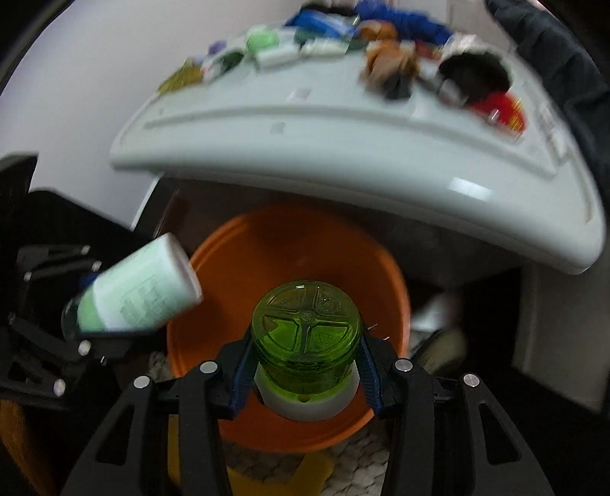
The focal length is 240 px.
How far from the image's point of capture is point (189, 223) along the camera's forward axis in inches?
24.81

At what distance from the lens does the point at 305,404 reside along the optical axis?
104 mm

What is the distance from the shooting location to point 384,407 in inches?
2.50

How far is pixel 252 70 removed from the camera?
20.6 cm

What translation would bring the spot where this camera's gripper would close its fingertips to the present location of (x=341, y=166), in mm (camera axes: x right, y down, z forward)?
(19, -95, 2)

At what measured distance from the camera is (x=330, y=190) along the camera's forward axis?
0.145 m

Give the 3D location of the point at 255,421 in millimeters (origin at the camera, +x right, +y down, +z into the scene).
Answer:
(-52, 156, 192)

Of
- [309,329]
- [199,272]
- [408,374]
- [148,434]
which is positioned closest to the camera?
[148,434]

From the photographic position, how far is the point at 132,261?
96 millimetres

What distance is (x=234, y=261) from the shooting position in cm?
27.8

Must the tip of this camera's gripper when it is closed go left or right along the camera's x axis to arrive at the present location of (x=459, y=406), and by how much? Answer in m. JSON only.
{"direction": "right", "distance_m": 0.051}

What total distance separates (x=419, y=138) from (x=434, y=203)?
1.95 inches

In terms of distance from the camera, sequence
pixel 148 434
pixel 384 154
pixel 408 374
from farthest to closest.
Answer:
pixel 384 154 > pixel 408 374 > pixel 148 434

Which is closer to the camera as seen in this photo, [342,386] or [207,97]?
[342,386]

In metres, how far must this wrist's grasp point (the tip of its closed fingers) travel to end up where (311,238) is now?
0.132

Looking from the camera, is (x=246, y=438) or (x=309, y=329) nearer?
(x=309, y=329)

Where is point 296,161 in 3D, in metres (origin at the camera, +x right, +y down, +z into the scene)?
(-0.007, -0.065, 0.139)

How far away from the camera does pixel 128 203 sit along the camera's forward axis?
0.524 m

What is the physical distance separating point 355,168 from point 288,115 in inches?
3.05

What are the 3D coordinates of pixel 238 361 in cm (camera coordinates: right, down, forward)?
(-2.7, 3.8, 8.4)

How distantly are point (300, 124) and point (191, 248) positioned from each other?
55.3cm

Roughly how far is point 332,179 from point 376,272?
0.095 metres

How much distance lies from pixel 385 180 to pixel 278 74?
184 millimetres

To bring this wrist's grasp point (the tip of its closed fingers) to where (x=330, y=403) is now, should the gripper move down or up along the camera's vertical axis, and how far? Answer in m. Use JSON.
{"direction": "down", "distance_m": 0.036}

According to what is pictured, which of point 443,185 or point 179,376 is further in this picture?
point 179,376

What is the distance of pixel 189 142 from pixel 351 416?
271 mm

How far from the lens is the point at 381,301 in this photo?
197 mm
